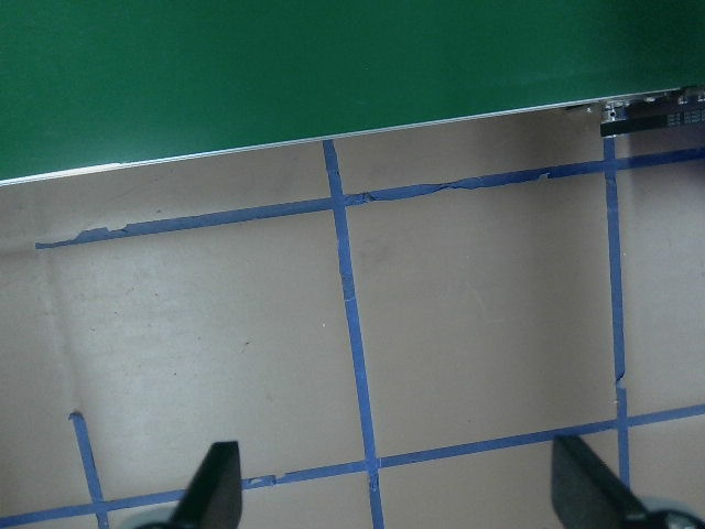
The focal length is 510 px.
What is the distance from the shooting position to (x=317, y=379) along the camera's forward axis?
0.45 meters

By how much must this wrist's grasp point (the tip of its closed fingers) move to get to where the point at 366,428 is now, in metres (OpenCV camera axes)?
(-0.001, 0.090, 0.302)

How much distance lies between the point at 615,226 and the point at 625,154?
6.2 centimetres

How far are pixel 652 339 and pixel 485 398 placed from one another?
16.3 cm

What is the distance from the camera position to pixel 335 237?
0.43 meters

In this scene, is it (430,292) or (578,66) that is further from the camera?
(430,292)

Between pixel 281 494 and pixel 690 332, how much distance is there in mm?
403

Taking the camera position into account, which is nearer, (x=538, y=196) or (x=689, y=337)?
(x=538, y=196)

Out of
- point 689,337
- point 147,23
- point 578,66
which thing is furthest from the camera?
point 689,337

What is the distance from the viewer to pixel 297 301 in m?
0.44

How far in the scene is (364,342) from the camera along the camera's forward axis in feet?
1.48

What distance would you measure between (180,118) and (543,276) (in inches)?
12.70

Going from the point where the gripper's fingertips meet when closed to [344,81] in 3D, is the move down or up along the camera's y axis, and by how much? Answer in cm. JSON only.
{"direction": "up", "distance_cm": 18.1}

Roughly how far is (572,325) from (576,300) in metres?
0.02

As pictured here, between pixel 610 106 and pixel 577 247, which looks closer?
pixel 610 106

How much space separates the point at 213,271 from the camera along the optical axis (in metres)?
0.43

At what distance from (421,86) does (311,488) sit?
357 mm

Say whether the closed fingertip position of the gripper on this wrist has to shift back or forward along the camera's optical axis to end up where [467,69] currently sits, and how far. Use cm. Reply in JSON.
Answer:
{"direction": "forward", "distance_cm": 18.9}

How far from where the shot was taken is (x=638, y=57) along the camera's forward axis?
14.05 inches

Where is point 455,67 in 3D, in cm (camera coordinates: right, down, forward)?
(6.9, -13.4, 34.9)

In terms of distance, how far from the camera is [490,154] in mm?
433

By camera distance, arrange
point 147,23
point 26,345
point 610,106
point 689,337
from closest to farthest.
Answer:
1. point 147,23
2. point 610,106
3. point 26,345
4. point 689,337

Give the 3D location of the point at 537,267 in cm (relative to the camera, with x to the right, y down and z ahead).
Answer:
(16.0, 0.2, 45.1)

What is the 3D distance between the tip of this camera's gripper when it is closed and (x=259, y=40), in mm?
282

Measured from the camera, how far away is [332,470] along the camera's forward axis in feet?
1.53

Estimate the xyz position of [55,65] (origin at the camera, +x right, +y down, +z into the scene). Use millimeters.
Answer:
(-195, -129, 332)

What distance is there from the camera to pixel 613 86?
358 millimetres
